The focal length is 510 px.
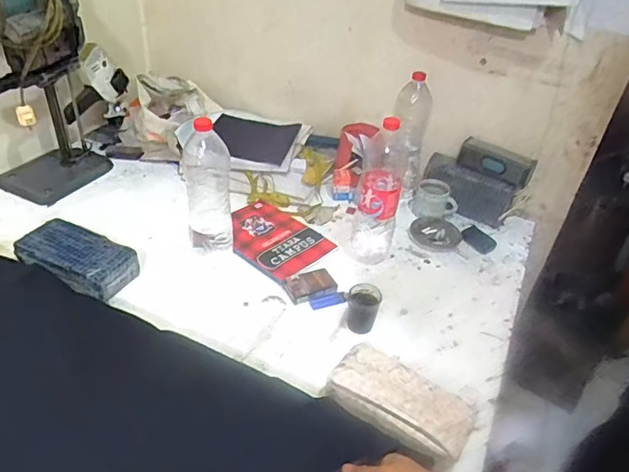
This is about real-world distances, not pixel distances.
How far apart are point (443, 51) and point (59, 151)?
3.357ft

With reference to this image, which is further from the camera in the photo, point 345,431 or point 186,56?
point 186,56

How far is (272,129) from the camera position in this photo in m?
1.527

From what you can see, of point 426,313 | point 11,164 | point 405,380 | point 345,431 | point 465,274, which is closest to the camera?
point 345,431

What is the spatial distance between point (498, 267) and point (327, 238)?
1.305 ft

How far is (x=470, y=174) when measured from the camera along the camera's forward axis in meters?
1.279

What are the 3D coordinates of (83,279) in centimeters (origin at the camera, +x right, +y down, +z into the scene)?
(-42.4, 8.0, 92.9)

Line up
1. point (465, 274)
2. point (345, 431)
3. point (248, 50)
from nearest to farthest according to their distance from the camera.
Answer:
1. point (345, 431)
2. point (465, 274)
3. point (248, 50)

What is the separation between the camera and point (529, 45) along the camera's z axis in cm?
113.3

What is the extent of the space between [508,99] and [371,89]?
33.8cm

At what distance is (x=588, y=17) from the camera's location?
1.022 meters

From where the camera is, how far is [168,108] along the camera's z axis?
150.3cm

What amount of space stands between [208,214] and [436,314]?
0.495 meters

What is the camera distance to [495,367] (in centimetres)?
92.6

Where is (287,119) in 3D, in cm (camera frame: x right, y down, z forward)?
(-8.2, -34.8, 151.0)

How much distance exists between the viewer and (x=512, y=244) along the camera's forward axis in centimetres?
125.2

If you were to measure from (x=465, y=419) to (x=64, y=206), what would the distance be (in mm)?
966

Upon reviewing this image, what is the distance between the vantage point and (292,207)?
1275mm

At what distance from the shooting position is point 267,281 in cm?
103.8

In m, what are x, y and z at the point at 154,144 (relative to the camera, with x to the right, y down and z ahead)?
(-0.431, -0.247, 1.367)

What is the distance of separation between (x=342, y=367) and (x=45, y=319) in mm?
487

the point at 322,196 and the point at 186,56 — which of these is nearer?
the point at 322,196
